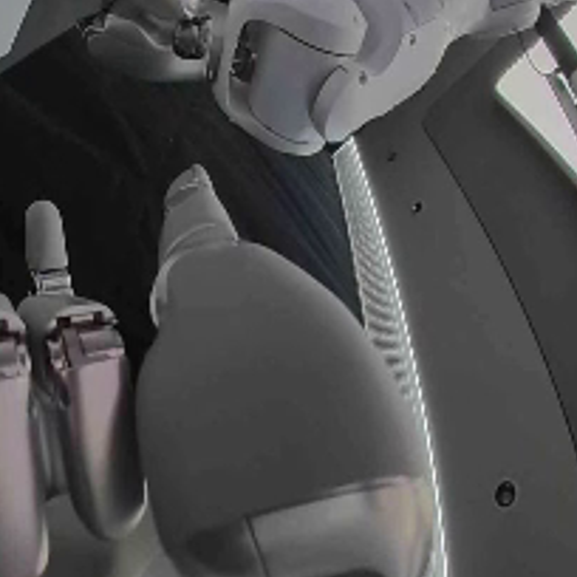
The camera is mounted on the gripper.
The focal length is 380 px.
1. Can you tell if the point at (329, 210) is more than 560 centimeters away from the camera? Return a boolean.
false
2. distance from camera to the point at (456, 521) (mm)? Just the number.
1493
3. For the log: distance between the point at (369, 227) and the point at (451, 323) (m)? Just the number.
0.884
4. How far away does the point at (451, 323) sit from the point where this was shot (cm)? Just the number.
195.0
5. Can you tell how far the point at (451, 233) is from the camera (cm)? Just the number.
218.0
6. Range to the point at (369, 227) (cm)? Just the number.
264.4
